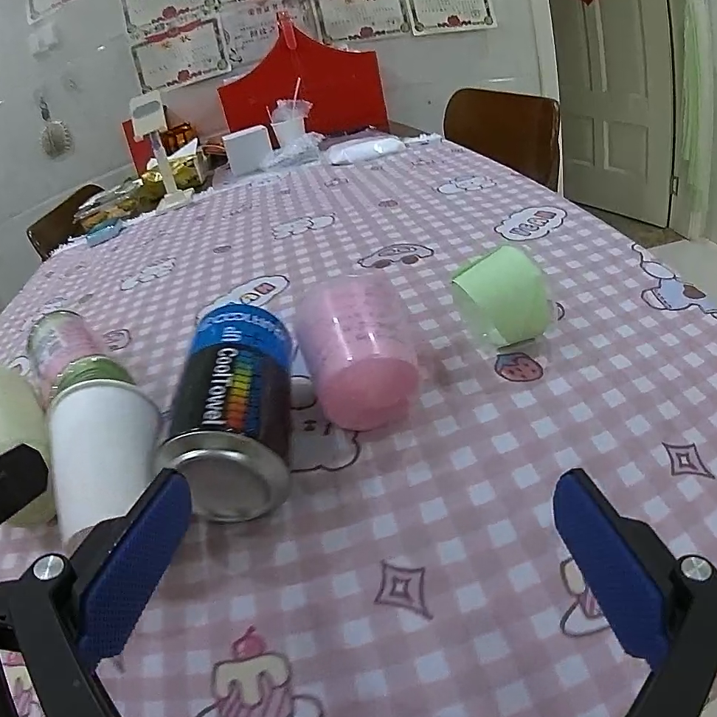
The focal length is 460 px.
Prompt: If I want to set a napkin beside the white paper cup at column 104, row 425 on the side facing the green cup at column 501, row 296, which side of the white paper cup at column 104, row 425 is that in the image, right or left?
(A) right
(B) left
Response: (A) right

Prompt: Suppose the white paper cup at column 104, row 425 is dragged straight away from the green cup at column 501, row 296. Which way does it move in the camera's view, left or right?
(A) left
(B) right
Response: (A) left

